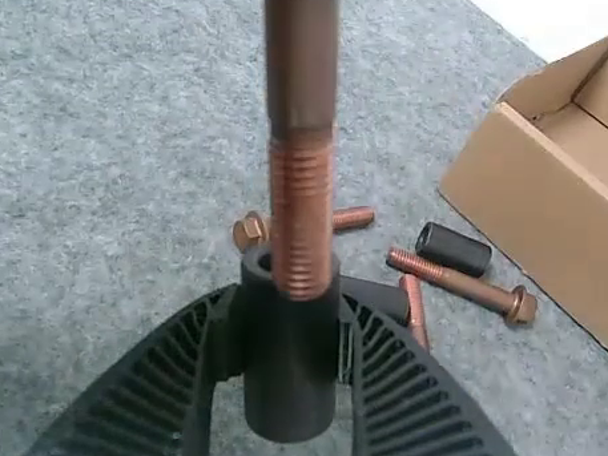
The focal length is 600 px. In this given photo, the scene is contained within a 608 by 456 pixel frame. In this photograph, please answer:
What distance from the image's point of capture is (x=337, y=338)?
0.391 ft

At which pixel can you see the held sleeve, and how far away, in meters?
(288, 376), 0.117 meters

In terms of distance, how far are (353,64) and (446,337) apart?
19.5 centimetres

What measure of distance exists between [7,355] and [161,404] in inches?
6.05

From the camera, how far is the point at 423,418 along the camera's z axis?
9.0cm

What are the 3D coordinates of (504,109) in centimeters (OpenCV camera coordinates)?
(9.8, -5.8, 28.8)

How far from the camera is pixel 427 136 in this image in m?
0.37

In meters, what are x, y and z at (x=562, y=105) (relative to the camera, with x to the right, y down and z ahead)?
(0.186, -0.088, 0.424)

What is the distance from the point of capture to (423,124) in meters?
0.37

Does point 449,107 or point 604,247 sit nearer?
point 604,247

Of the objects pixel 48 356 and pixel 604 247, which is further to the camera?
pixel 604 247

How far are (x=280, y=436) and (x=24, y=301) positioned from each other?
5.81 inches

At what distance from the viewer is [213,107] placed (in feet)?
1.07

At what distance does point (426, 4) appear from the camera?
0.47 m

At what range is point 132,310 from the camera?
0.24 metres

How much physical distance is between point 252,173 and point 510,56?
10.46 inches

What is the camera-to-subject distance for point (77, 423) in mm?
86

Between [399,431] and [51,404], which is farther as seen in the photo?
[51,404]
